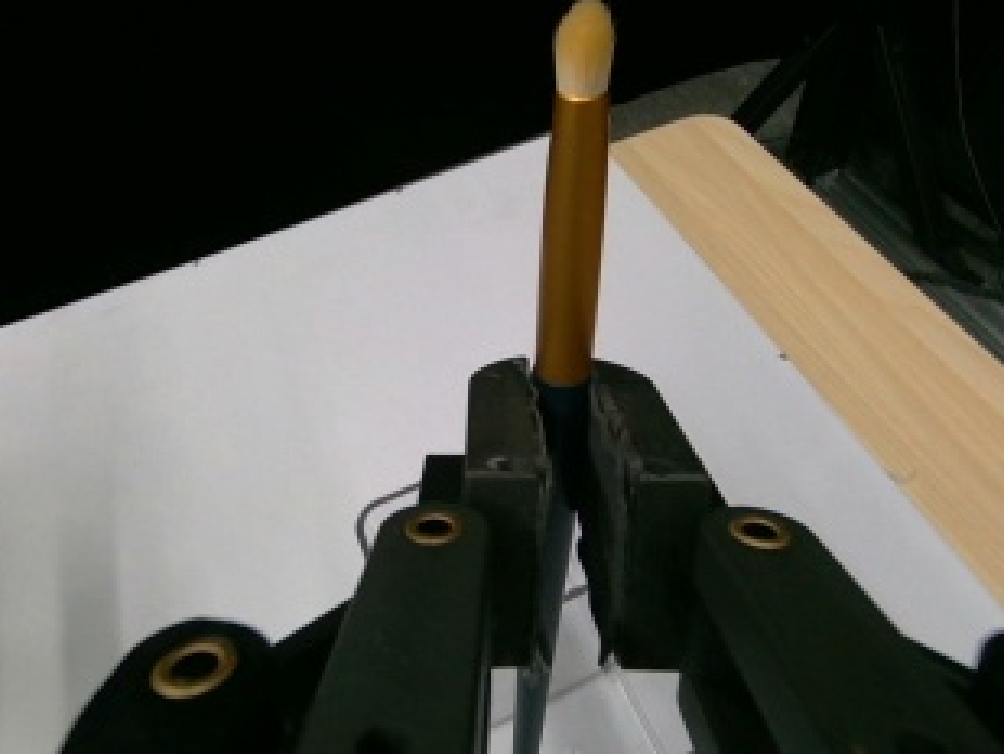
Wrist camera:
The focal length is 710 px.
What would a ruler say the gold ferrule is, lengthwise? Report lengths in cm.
about 3.5 cm
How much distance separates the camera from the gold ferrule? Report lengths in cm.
about 8.2 cm
